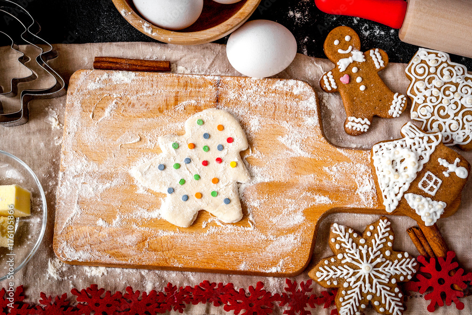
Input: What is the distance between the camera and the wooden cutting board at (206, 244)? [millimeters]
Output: Roughly 373 millimeters.
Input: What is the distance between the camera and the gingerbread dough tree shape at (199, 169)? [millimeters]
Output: Roughly 373 millimeters.
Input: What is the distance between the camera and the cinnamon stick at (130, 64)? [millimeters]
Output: Roughly 389 millimeters.
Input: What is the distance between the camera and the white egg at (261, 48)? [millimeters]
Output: Roughly 359 millimeters.
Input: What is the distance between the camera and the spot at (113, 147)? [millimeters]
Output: Roughly 380 millimeters.
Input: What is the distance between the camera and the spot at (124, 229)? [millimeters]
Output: Roughly 374 millimeters.
